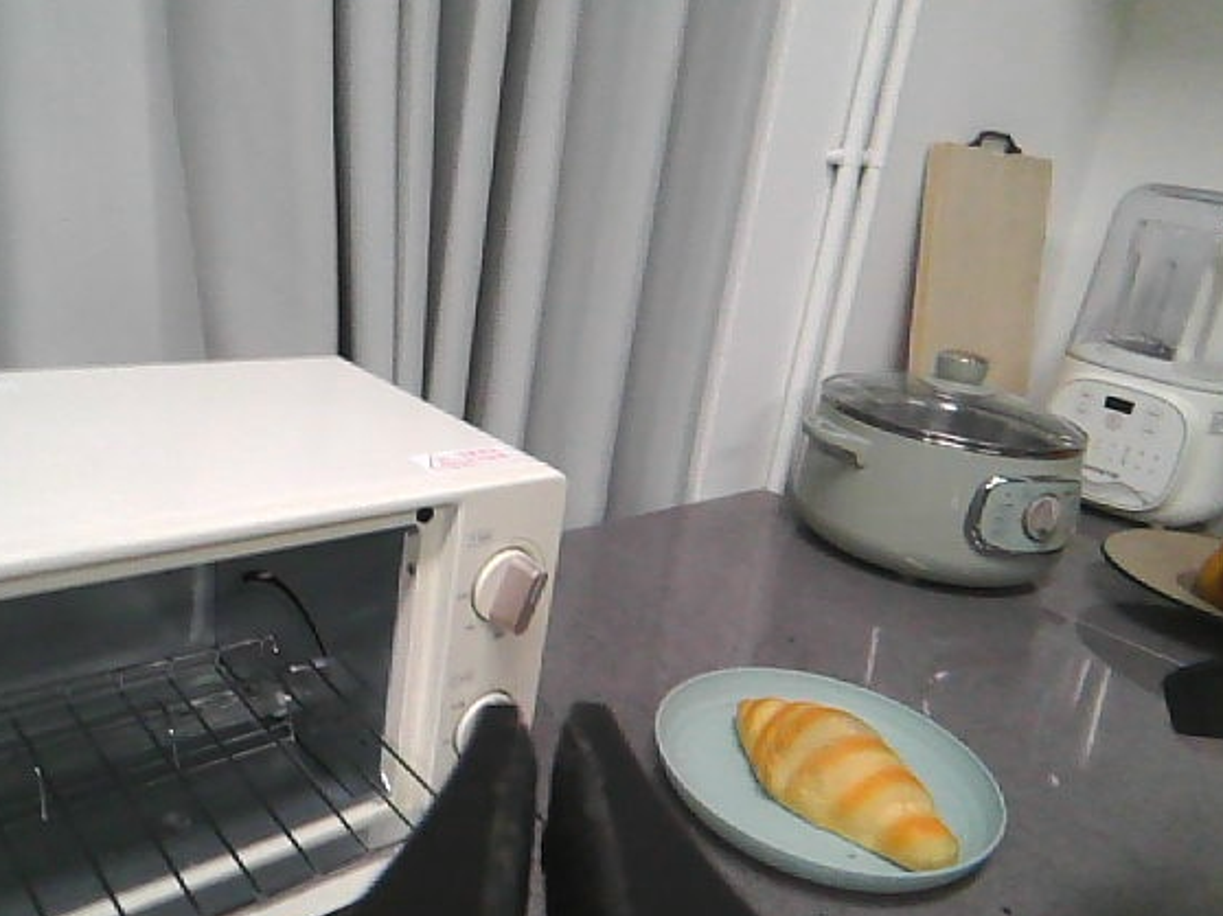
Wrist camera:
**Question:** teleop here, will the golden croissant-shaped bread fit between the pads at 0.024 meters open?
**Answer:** No.

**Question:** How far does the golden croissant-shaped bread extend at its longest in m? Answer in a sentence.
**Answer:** The longest side of the golden croissant-shaped bread is approximately 0.129 meters.

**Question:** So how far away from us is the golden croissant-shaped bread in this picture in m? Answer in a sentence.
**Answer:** The distance between the camera and the golden croissant-shaped bread comes out to 0.602 meters.

